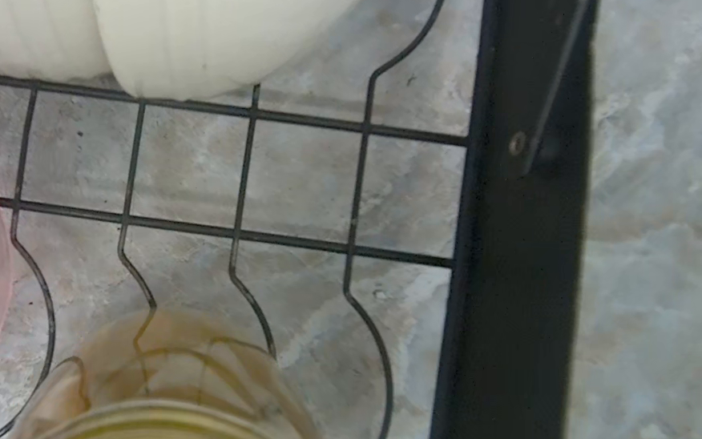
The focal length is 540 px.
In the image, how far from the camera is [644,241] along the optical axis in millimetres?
231

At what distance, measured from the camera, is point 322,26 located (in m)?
0.131

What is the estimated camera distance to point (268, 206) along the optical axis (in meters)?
0.194

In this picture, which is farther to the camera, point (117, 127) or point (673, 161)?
point (673, 161)

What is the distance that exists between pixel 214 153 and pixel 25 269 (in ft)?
0.257

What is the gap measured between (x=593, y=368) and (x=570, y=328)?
90mm

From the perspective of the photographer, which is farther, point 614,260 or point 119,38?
point 614,260

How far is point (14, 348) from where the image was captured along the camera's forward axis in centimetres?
16.0

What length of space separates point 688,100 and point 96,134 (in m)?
0.208

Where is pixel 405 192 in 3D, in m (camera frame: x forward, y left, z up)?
(0.209, -0.016, 0.008)

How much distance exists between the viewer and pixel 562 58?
0.149 m

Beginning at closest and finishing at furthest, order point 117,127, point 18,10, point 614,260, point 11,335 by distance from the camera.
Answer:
point 18,10 < point 11,335 < point 117,127 < point 614,260

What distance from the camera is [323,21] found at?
0.130 metres

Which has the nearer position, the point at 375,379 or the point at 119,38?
the point at 119,38

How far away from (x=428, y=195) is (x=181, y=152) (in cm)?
8.8

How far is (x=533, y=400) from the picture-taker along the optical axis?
0.145 metres

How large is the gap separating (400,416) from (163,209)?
0.347 feet

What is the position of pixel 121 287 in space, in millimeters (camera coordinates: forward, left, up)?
(175, 79, -22)

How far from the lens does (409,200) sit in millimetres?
209

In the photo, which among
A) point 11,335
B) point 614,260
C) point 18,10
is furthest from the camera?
point 614,260

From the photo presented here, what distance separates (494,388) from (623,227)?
95mm

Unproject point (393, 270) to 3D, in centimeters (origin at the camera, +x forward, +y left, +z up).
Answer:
(20.4, -1.2, -1.7)

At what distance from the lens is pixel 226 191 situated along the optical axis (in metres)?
0.190
